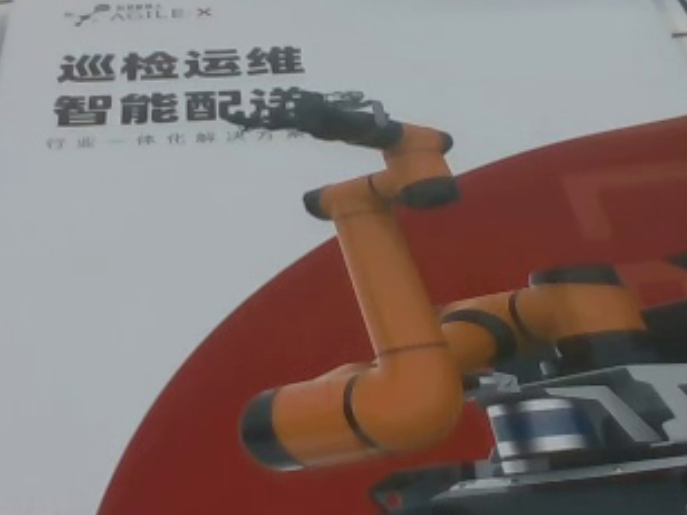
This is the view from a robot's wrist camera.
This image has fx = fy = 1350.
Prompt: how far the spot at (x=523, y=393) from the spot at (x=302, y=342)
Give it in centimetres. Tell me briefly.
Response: Measured in 3D, the distance from the spot at (x=523, y=393) to the spot at (x=302, y=342) is 5.5 cm.

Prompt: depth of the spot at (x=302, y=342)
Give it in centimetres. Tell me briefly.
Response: The spot at (x=302, y=342) sits 32.6 cm from the camera.

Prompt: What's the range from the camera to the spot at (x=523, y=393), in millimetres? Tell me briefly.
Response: The spot at (x=523, y=393) is at a depth of 309 mm.

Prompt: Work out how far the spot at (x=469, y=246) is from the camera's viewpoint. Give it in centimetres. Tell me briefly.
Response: From the lens, the spot at (x=469, y=246) is about 35.5 cm away.

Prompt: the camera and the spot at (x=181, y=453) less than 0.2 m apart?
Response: no

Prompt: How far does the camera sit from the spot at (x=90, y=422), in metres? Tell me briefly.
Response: Seen from the camera, the spot at (x=90, y=422) lies at a depth of 0.305 m.

